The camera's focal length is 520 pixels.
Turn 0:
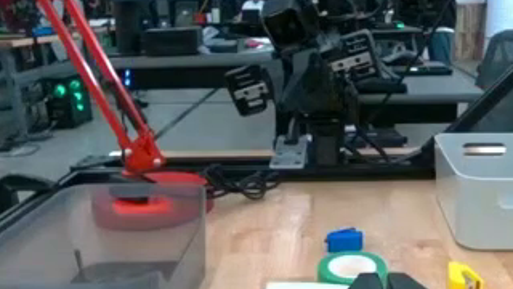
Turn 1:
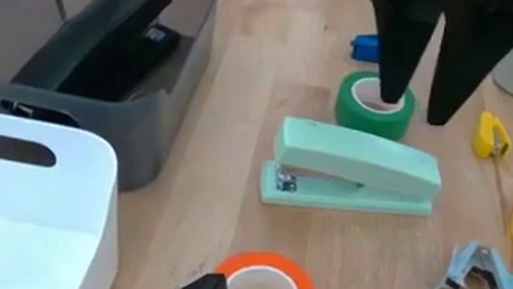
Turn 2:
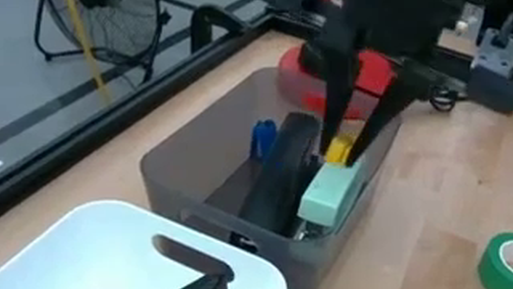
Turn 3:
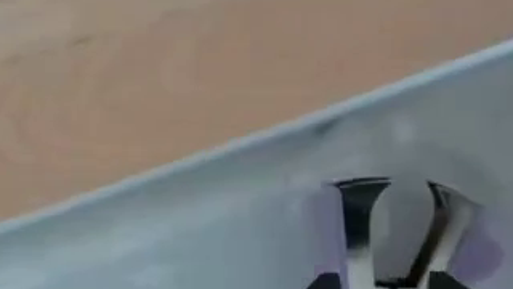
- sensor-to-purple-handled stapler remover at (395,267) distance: 14.1 centimeters.
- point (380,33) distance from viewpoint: 15.7 centimeters.
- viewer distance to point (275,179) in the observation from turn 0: 75.3 centimeters.
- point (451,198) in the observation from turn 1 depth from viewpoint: 36.7 centimeters.
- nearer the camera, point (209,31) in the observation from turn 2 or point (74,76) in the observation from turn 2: Point (209,31) in the observation from turn 2.
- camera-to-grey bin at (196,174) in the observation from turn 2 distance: 42.4 centimeters.
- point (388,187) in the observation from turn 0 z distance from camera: 70.7 centimeters.
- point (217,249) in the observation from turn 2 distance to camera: 30.2 centimeters.
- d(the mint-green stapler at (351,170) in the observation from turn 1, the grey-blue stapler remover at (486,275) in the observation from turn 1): 10.8 centimeters.
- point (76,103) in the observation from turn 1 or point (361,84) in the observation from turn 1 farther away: Point (361,84) in the observation from turn 1.
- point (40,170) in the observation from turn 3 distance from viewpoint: 14.6 centimeters.
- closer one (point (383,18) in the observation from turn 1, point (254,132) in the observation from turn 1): Point (383,18) in the observation from turn 1.
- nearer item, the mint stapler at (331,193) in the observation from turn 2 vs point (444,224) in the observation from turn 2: The mint stapler at (331,193) in the observation from turn 2.
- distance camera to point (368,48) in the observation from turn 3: 15.6 centimeters.
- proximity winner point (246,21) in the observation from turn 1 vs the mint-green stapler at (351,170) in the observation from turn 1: The mint-green stapler at (351,170) in the observation from turn 1.
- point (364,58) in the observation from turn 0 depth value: 57.7 centimeters.
